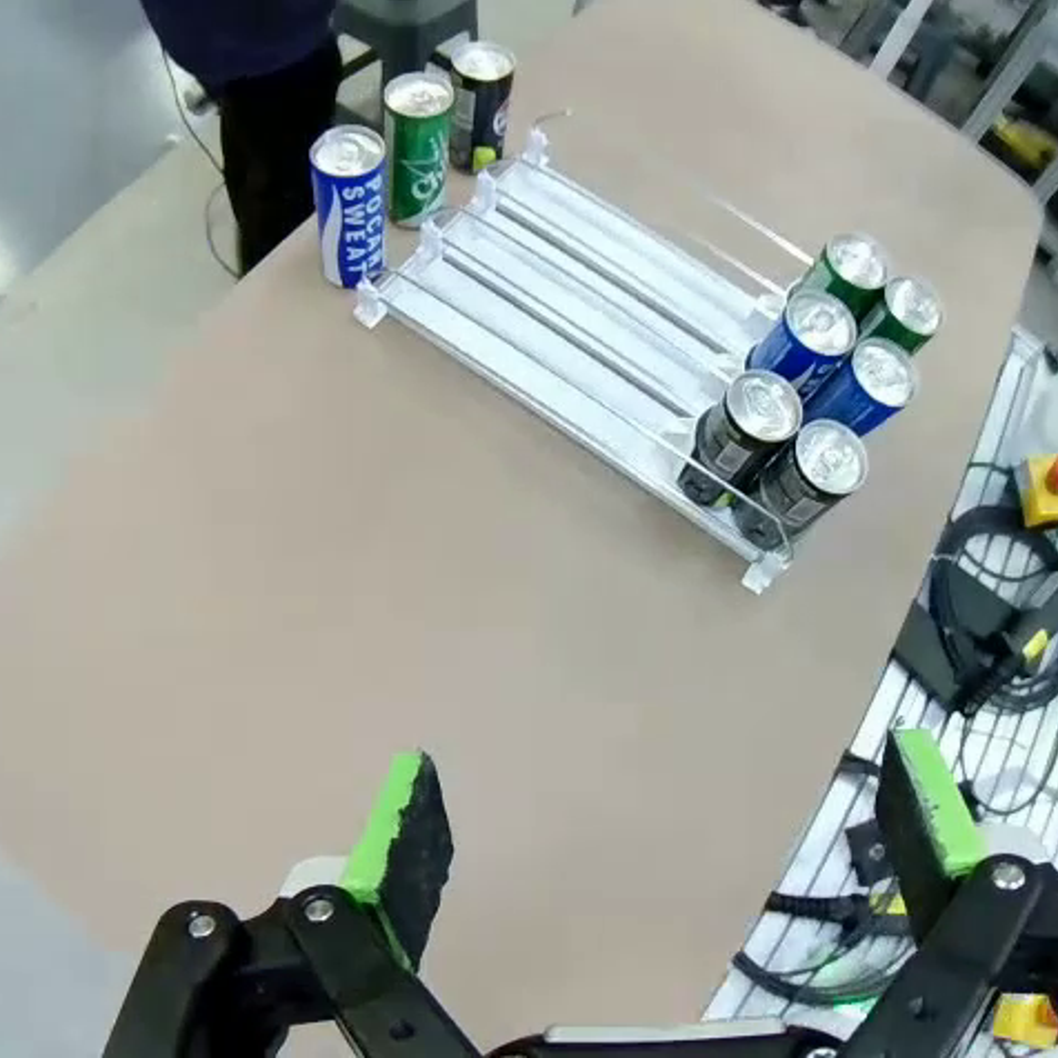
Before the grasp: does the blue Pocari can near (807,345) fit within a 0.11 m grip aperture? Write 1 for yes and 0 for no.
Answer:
1
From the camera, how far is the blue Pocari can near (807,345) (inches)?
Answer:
19.9
